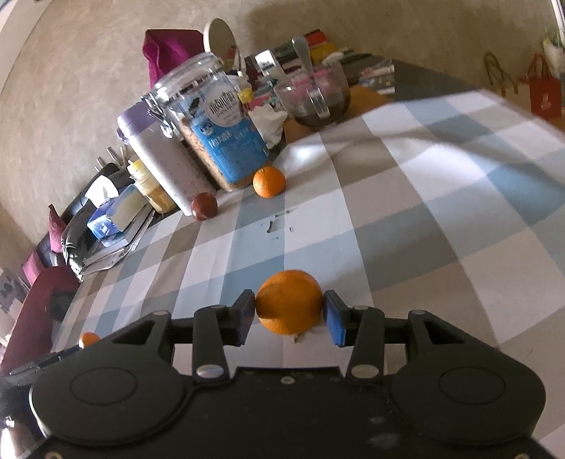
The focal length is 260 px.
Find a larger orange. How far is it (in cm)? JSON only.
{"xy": [289, 300], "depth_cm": 13.1}
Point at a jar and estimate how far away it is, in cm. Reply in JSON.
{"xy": [197, 96], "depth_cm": 27.4}
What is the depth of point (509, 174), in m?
0.157
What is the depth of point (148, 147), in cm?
31.4
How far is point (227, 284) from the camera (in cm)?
23.3
